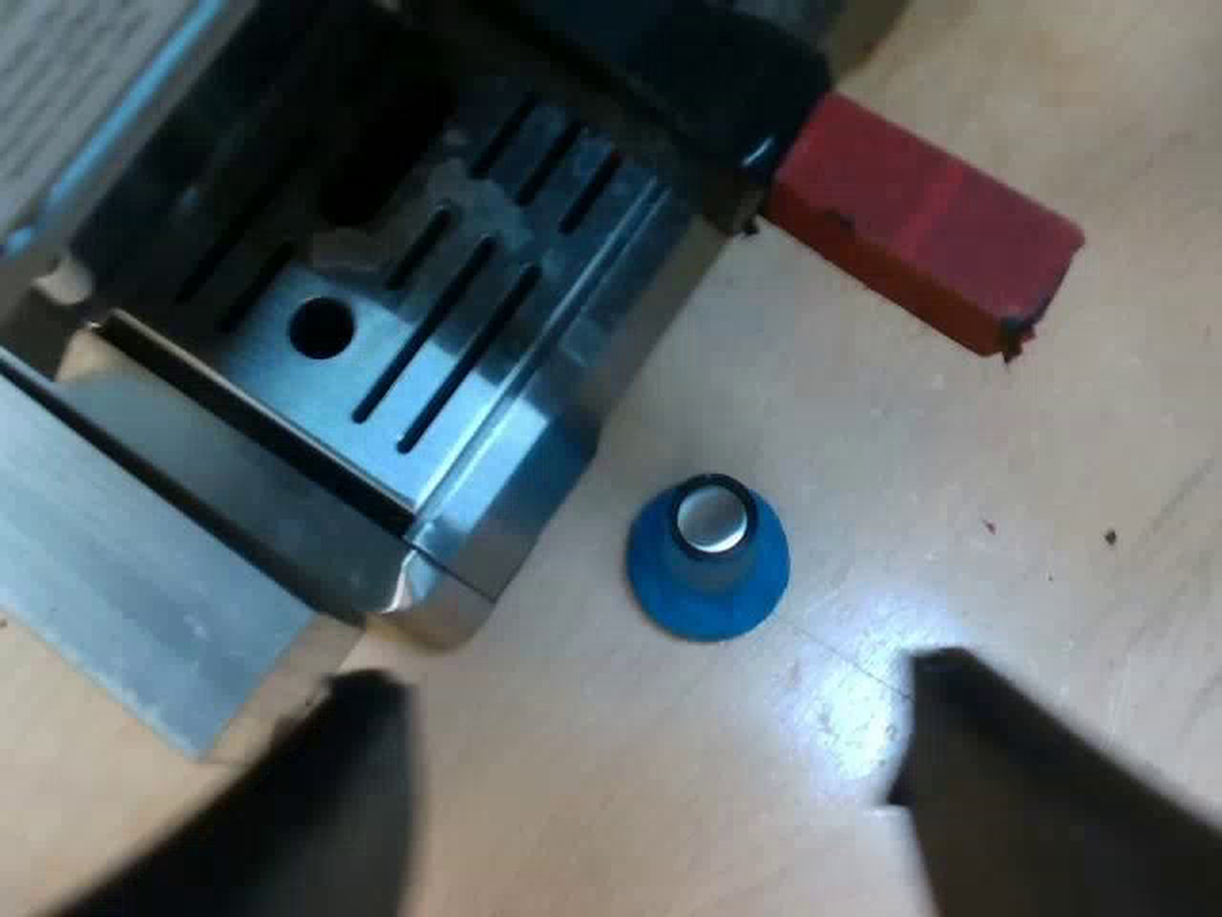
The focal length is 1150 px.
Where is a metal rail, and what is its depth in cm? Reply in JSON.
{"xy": [115, 612], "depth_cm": 32.7}
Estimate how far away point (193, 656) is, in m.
0.323
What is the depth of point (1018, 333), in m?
0.182
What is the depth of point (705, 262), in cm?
36.8
